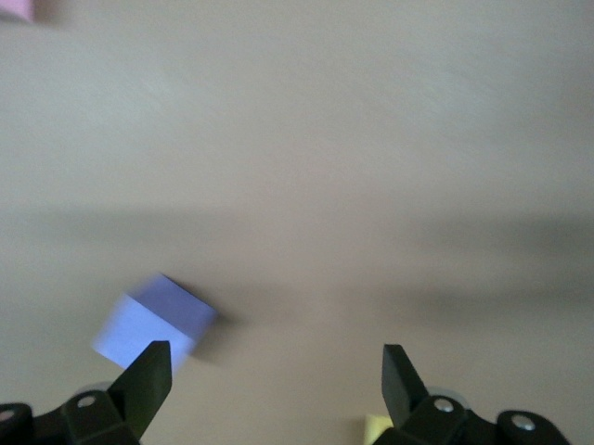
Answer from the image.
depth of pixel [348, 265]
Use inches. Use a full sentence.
From the viewpoint of this photo, pixel [348, 265] is 12.8 in away.

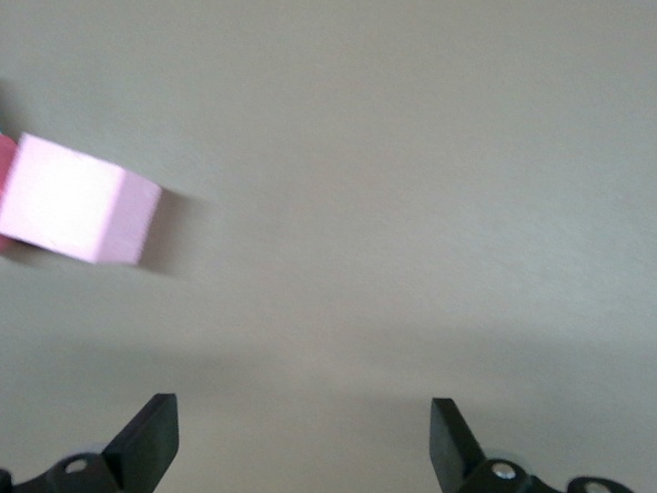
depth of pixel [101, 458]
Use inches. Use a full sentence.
From the viewpoint of this photo, pixel [101, 458] is 4.3 in away.

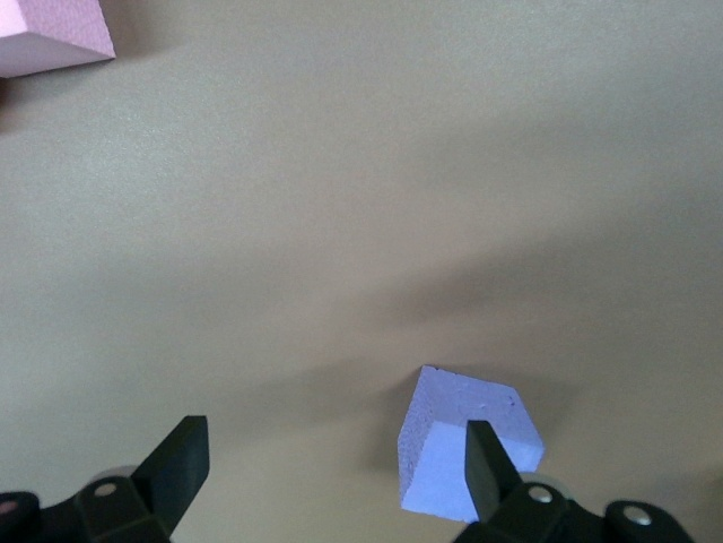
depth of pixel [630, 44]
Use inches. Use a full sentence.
From the viewpoint of this photo, pixel [630, 44] is 8.6 in away.

